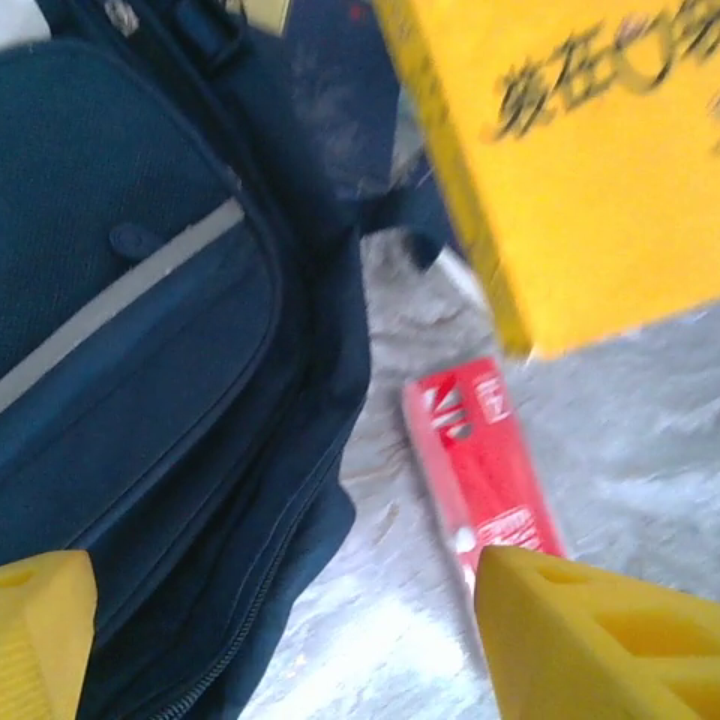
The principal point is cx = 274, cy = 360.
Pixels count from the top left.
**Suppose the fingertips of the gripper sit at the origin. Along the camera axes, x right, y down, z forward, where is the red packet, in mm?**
(103, -2, 232)

